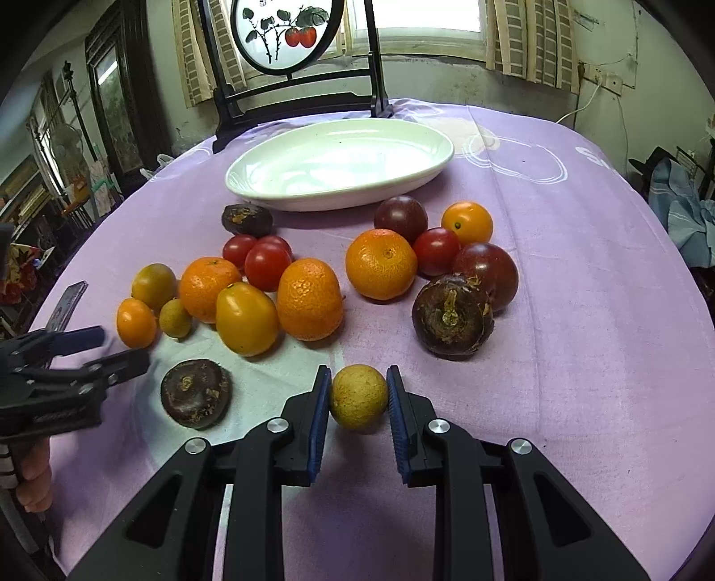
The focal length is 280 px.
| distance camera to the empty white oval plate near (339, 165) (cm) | 29 |
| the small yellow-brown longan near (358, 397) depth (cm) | 11 |
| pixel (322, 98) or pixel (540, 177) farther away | pixel (322, 98) |
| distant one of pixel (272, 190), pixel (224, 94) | pixel (224, 94) |
